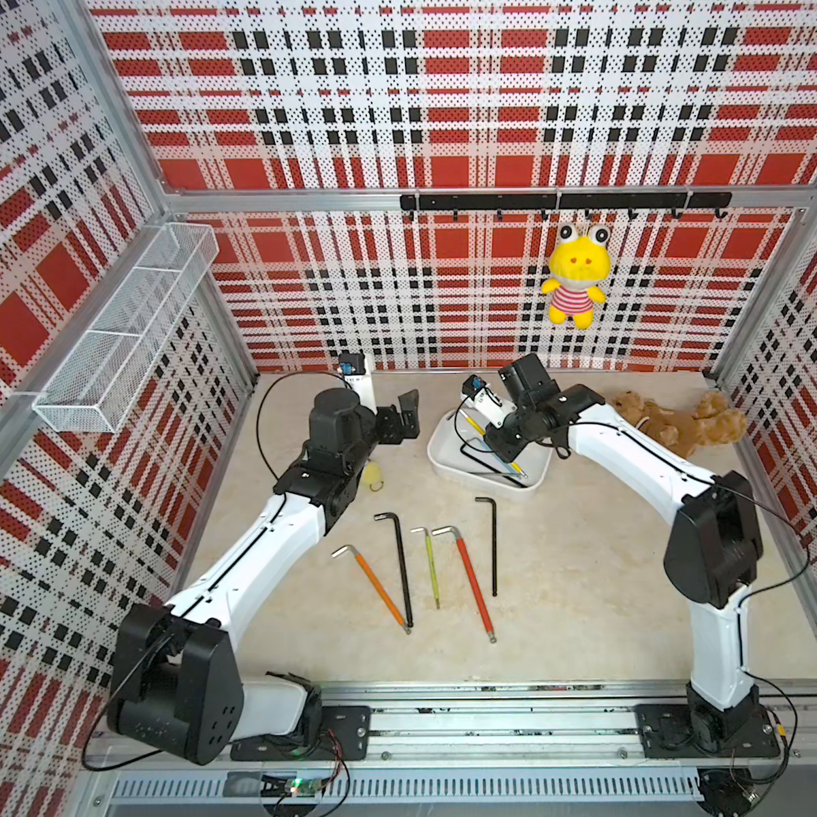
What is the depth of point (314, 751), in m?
0.732
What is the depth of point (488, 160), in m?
0.879
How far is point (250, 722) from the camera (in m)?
0.538
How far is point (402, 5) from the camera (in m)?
0.711
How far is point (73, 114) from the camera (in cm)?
73.1
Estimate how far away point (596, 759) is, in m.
0.740
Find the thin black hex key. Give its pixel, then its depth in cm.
(493, 582), 90.4 cm
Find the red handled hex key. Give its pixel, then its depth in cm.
(471, 573), 91.0 cm
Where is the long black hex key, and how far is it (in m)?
(407, 604), 0.875 m
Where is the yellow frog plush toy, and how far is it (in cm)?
(580, 259), 93.1 cm
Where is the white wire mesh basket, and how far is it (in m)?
(98, 380), 0.706 m
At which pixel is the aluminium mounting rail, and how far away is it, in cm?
(431, 746), 74.2 cm
